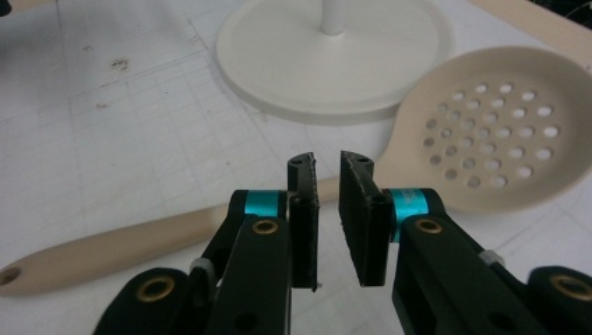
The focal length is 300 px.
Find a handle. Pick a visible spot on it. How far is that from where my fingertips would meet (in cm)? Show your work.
Where the fingertips would meet: pixel (319, 184), depth ~ 11.2 cm
Handle: pixel (83, 260), depth ~ 15.7 cm
Ahead = object depth - fingertip depth = 15.7 - 11.2 = 4.5 cm
Right of the fingertips ~ -12.0 cm
Down from the fingertips ~ 4.2 cm
Total distance = sqrt(ahead**2 + right**2 + down**2) = sqrt(4.5**2 + (-12.0)**2 + 4.2**2) = 13.5 cm
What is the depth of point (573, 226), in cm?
16.5
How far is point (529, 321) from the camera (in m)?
0.05
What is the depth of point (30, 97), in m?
0.26
